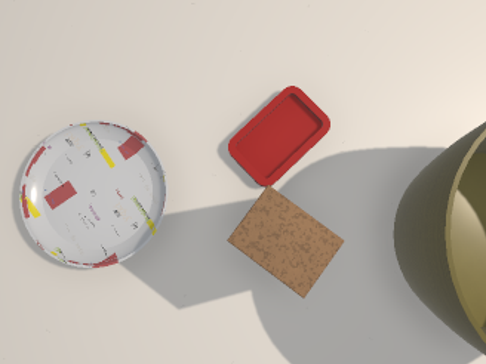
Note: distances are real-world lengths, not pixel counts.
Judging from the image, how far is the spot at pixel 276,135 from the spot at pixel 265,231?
6.8 inches.
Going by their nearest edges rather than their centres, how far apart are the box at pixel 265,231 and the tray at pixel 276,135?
0.4 inches.
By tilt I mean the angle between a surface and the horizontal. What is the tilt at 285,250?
0 degrees.
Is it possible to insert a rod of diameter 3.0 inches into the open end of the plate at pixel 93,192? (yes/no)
Yes.
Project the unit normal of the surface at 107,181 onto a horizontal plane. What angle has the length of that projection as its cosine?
90 degrees.
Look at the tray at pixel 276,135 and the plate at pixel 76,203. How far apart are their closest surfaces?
2.7 inches.
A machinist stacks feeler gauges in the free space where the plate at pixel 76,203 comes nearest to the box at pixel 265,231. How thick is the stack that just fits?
2.9 inches.
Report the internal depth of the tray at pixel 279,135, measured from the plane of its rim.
0.3 inches.
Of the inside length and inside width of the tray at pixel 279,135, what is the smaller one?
2.0 inches.
